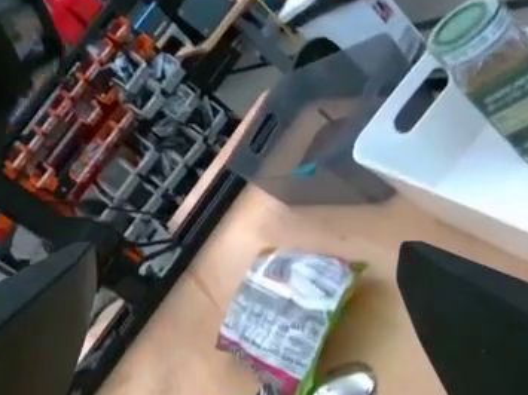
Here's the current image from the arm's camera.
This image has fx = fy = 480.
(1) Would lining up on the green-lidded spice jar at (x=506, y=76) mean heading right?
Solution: Yes.
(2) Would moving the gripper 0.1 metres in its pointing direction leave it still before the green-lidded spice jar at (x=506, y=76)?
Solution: Yes.
